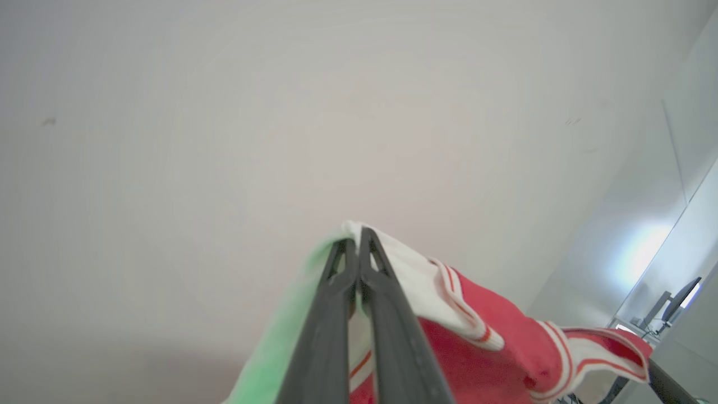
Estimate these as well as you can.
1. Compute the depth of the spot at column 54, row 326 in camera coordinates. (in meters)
Maybe 0.24 meters.
